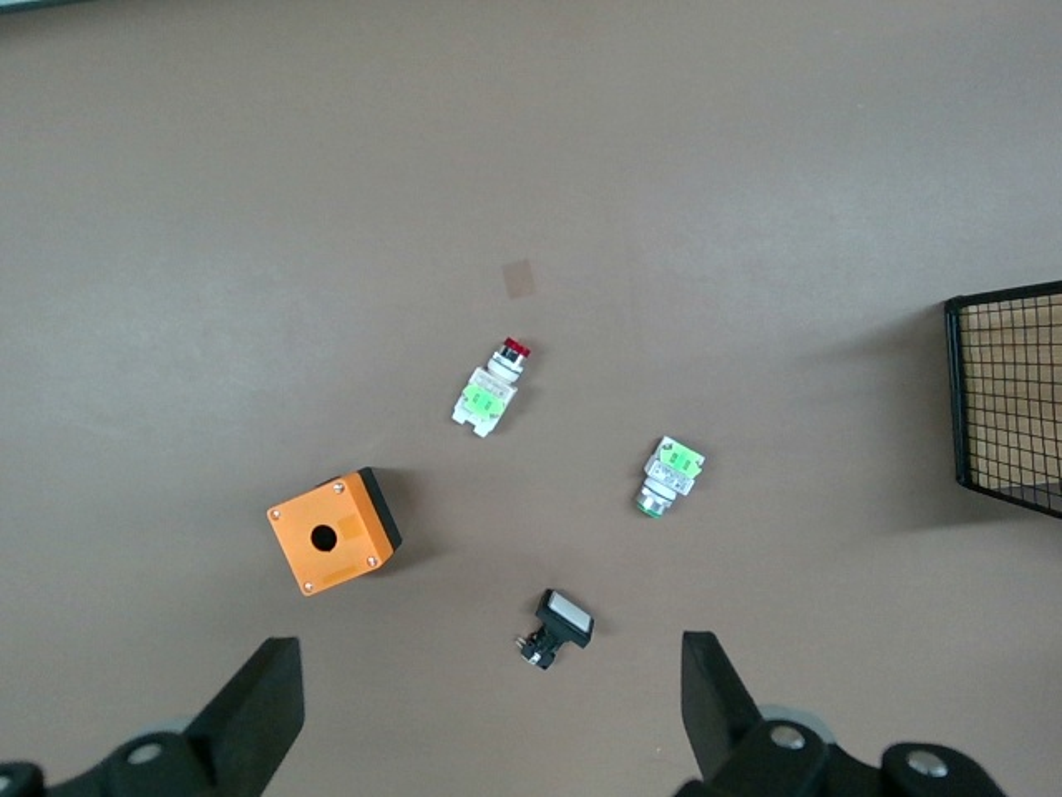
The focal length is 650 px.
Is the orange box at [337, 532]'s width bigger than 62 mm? yes
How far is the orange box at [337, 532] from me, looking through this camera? 50.5 cm
